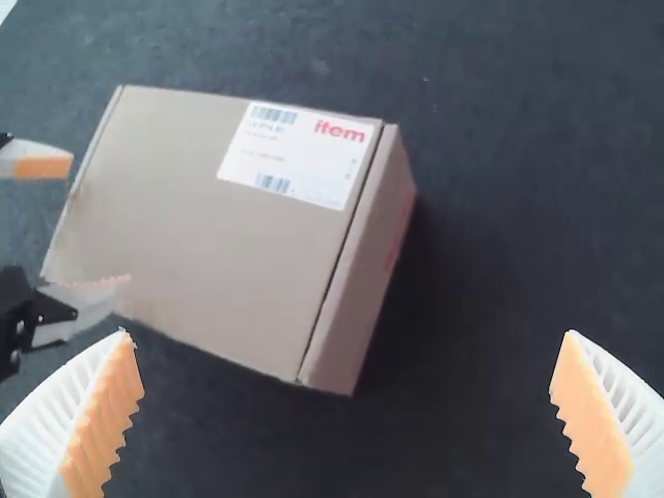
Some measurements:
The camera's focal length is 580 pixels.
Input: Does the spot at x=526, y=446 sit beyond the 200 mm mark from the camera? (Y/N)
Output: Y
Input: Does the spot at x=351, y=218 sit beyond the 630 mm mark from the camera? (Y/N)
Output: N
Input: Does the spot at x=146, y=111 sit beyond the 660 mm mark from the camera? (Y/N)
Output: N
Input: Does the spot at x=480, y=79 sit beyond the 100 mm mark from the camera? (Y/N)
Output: Y
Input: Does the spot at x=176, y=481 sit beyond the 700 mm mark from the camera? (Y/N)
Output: N
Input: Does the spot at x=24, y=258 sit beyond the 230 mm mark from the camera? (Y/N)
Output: Y
